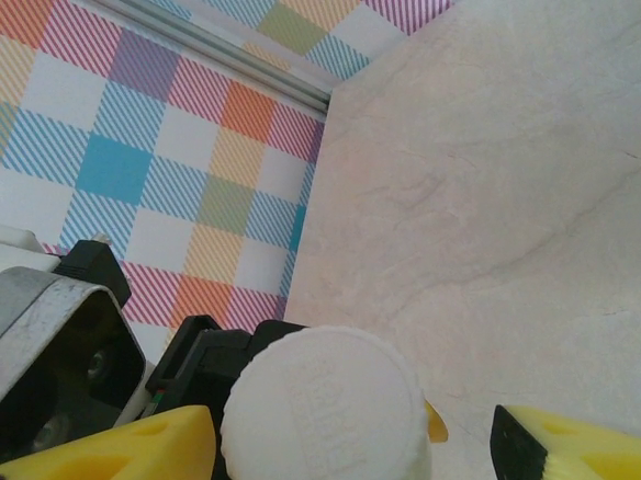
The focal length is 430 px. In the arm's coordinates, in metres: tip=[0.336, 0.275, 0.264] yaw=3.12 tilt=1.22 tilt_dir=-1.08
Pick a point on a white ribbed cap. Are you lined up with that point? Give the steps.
White ribbed cap: at (325, 444)
Where the gripper would land if lowered straight down: (353, 426)
Gap right in the picture ≈ 0.007 m (measured in the arm's xy plane; from this camera angle, the point appears left of the landing spot)
Gap up in the picture ≈ -0.005 m
Picture right, in the arm's axes = (cos(yaw), sin(yaw)) = (cos(3.12), sin(3.12)) = (-1.000, 0.022)
Picture up, in the arm's axes = (-sin(yaw), cos(yaw)) = (-0.022, -1.000)
Move = gap right × picture right + gap up × picture up = 0.007 × (-1.000, 0.022) + (-0.005) × (-0.022, -1.000) = (-0.007, 0.005) m
Goal = tip + move = (0.336, 0.275) + (-0.007, 0.005) = (0.329, 0.280) m
Length of the move = √((-0.007)² + 0.005²) = 0.009 m
Lined up (within 0.02 m)? 0.009 < 0.02, so yes
